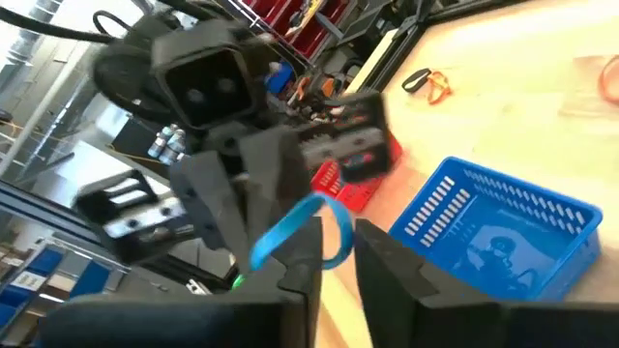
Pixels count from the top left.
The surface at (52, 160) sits 384.5 centimeters from the camera.
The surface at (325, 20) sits 313.2 centimeters from the camera.
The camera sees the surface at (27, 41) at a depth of 333.2 centimeters.
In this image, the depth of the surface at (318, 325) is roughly 43.9 centimeters.
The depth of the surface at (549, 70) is 36.4 centimeters.
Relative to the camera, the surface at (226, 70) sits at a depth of 16.8 centimeters.
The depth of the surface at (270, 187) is 15.0 centimeters.
